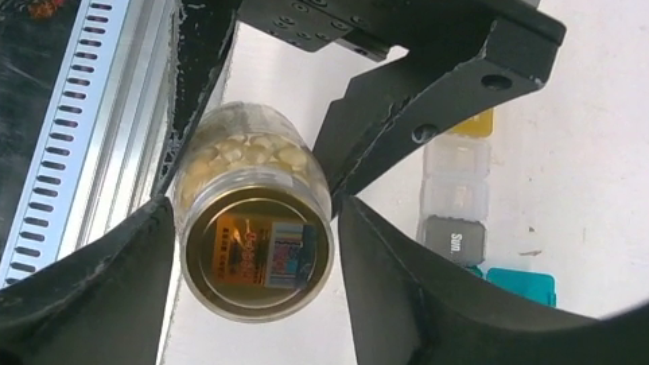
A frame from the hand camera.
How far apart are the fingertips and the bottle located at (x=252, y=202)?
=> 1.9 cm from the fingertips.
